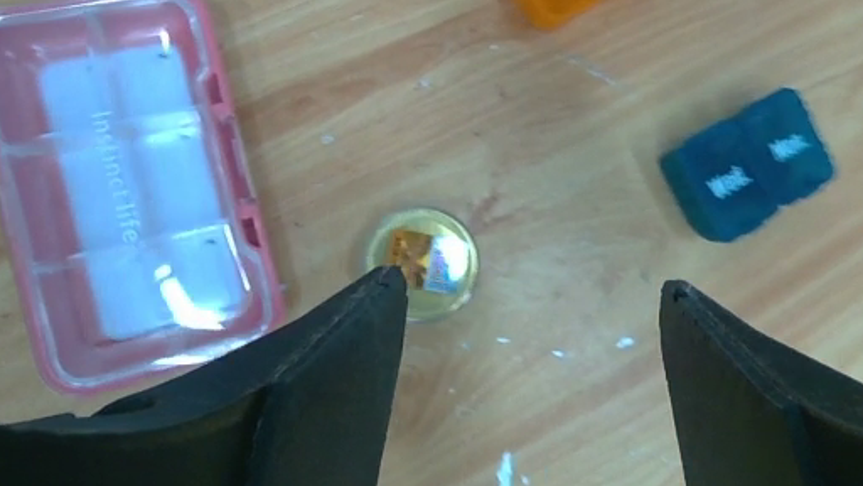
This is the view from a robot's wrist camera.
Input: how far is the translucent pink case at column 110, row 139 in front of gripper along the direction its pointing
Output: 6.2 centimeters.
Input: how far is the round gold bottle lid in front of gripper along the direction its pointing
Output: 4.9 centimeters.
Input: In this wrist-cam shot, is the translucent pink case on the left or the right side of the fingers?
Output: Left.
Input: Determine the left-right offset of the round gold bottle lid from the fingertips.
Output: Left: 3.5 centimeters.
